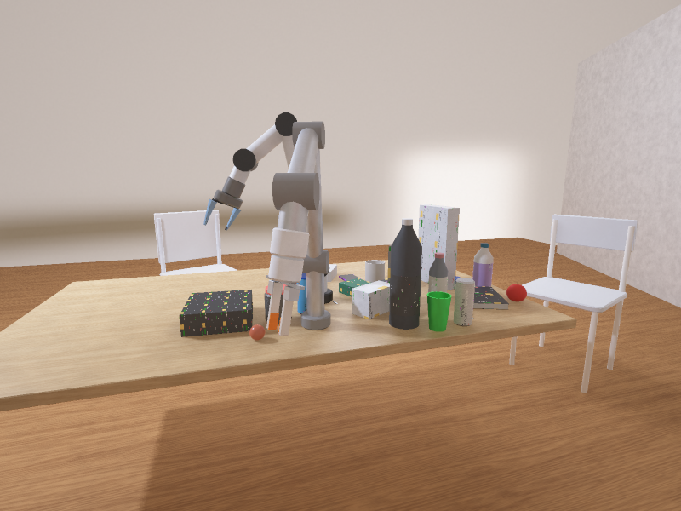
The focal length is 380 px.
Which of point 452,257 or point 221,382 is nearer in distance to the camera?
point 452,257

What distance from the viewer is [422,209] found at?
60.46 inches

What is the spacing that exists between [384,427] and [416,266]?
0.951 meters

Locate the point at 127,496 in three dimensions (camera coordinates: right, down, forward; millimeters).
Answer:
(-736, 833, 1310)

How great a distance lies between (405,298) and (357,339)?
7.05 inches

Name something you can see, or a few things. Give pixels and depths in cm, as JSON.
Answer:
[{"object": "bottle", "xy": [438, 274], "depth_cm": 121.6}, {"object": "mug", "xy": [374, 270], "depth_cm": 155.0}, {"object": "box", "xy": [370, 300], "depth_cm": 115.0}, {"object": "cup", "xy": [438, 310], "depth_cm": 104.5}]

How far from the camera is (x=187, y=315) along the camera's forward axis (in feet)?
3.367

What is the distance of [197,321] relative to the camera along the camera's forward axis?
103.5 cm

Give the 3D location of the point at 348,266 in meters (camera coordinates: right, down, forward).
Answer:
(0.039, 0.055, 1.827)

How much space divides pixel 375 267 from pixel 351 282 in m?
0.169

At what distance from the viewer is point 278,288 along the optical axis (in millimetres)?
705

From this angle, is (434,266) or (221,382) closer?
(434,266)

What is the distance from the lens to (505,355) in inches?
91.70

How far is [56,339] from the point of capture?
1.023 meters

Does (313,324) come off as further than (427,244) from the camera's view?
No

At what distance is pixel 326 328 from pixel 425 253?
632 millimetres

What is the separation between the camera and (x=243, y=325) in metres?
1.065

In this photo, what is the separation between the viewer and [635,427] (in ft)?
5.460
